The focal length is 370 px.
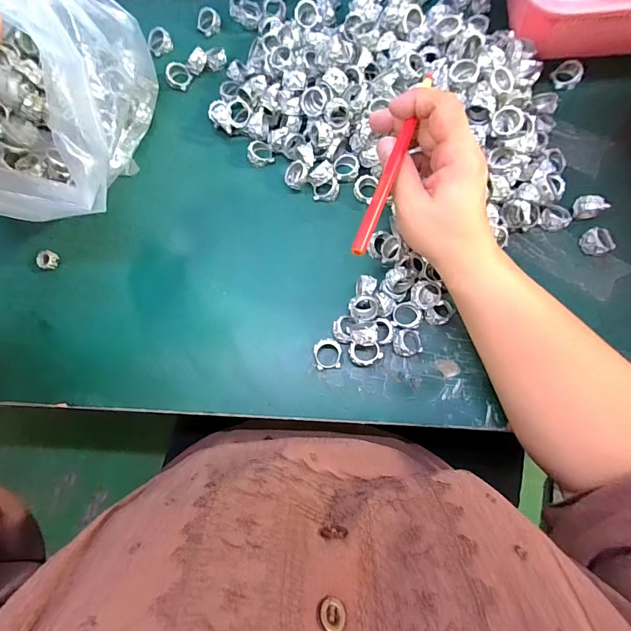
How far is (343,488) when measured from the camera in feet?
0.757

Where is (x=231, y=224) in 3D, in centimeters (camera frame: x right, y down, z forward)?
(-8.0, -8.7, 35.0)

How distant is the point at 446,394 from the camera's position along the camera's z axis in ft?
1.019

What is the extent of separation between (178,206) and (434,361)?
11.05 inches

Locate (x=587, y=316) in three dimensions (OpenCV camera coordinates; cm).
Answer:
(24.0, 0.1, 33.0)

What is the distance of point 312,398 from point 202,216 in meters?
0.202

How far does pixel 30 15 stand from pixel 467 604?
408mm

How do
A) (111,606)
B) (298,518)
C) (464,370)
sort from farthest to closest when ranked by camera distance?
(464,370) → (298,518) → (111,606)

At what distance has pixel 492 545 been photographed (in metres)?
0.177

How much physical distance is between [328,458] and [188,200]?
273 mm

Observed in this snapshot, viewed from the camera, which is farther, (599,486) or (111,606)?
(599,486)

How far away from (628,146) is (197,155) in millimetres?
410

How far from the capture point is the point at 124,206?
0.358 metres

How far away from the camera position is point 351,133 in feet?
1.147

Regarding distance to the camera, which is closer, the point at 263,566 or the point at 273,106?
the point at 263,566

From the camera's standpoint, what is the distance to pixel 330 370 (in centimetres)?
31.6

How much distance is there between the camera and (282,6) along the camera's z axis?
0.397m

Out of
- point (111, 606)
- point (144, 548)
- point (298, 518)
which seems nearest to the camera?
point (111, 606)

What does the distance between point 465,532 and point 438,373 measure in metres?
0.148

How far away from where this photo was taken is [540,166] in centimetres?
33.2

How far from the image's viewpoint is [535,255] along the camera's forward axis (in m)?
0.338

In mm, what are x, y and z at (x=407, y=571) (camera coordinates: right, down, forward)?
(43, 119, 170)

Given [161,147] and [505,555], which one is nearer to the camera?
[505,555]
